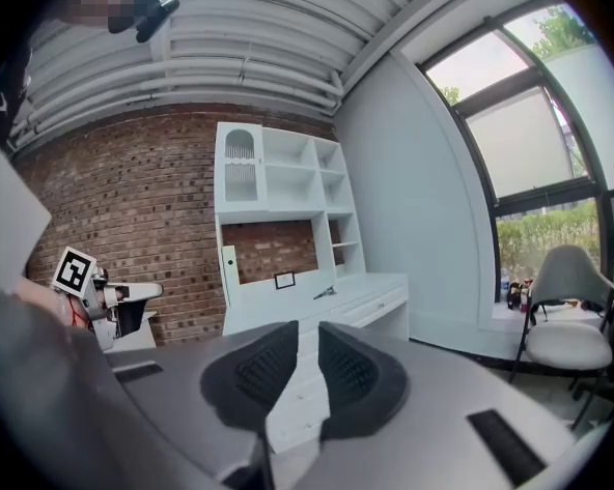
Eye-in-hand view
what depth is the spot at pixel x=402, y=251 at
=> 1183 mm
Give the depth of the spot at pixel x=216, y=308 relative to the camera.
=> 980 mm
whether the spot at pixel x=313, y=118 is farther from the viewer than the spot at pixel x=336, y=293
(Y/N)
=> Y
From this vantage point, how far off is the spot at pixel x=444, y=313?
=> 876 mm
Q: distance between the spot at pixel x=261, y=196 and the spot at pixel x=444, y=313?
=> 1514 mm
